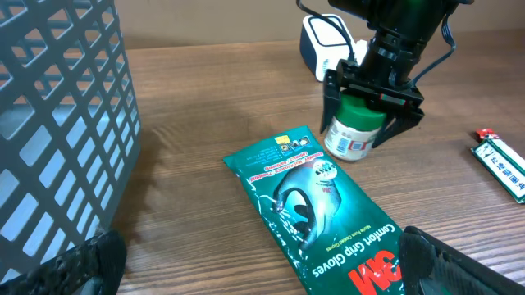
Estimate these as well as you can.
- does the gripper need to shift left to line up with the bottle
- no
- how far till the fingertips are even with the bottle
Round it.
- 0.24 m
- Which direction along each gripper axis, and how far, to get the fingertips on the grey basket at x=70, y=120? Round it.
- 0.14 m left, 0.01 m up, 0.11 m forward
